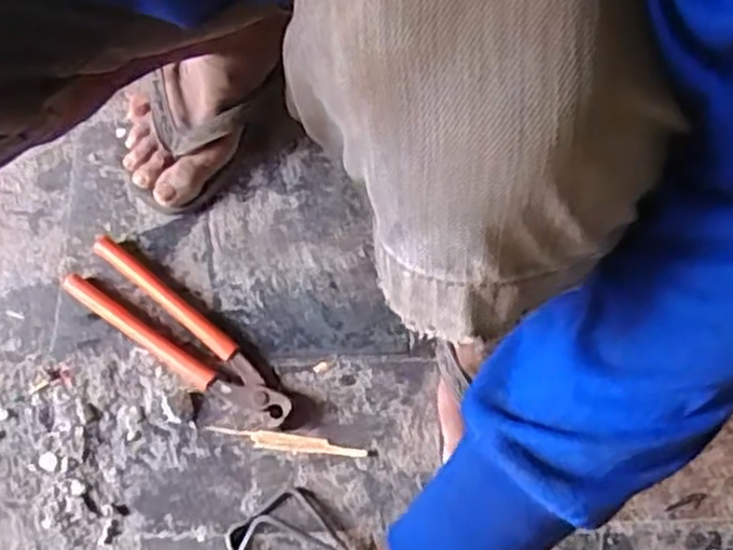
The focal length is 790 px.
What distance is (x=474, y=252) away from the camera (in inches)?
9.08

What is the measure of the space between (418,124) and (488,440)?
14.4 cm

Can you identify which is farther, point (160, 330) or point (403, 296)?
point (160, 330)

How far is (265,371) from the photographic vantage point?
25.59 inches

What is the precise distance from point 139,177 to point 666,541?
529 millimetres

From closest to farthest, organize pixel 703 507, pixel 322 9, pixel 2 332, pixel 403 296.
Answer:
1. pixel 322 9
2. pixel 403 296
3. pixel 703 507
4. pixel 2 332

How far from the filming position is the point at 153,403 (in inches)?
25.43

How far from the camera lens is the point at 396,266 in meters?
0.259

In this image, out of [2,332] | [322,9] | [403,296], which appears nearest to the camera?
[322,9]

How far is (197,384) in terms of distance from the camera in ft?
2.124

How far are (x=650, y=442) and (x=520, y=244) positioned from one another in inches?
4.19

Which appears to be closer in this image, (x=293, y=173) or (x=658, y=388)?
(x=658, y=388)

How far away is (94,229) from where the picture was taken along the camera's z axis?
69.9cm

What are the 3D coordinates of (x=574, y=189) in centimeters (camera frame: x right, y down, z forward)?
(5.7, -2.4, 21.7)

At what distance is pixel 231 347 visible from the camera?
65.4 cm

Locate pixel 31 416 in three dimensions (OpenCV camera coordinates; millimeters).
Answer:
(-273, 116, 643)

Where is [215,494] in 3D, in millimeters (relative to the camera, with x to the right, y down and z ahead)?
(-120, 173, 621)

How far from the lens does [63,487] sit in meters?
0.622

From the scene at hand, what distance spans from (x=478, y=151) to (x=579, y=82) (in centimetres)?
3.0

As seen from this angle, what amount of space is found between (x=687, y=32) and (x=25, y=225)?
641 mm

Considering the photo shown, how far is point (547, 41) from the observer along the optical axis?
0.193 metres

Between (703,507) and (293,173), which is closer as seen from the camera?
(703,507)

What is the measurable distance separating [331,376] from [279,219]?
0.488ft
